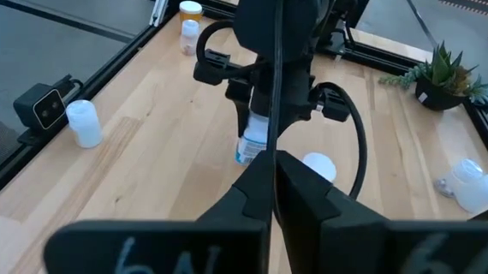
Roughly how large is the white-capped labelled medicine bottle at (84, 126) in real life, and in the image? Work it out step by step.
Actual span ≈ 6.8 cm
Endpoints: (77, 100), (91, 148)
Span in the image = √((91 - 77)² + (148 - 100)²) = 50 px
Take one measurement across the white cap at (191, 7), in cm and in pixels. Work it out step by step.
Actual span ≈ 4.6 cm
Endpoints: (179, 7), (201, 7)
Span in the image = 201 - 179 = 22 px
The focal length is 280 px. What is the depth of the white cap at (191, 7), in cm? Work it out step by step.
Depth = focal length · actual span / span in the image = 280 · 4.6 / 22 = 58.5 cm
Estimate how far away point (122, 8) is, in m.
2.435
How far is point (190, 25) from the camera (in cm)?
53.8
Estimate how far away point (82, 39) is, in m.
2.012
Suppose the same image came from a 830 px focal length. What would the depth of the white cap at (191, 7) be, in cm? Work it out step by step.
Depth = focal length · actual span / span in the image = 830 · 4.6 / 22 = 173.5 cm
